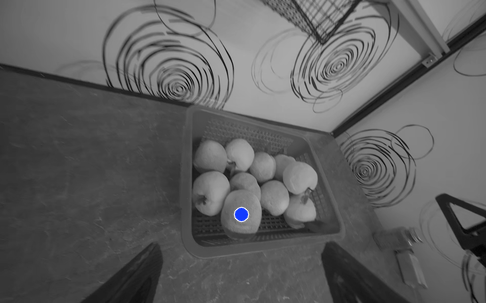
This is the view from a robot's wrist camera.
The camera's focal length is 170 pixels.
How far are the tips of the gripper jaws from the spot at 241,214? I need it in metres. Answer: 0.189 metres.
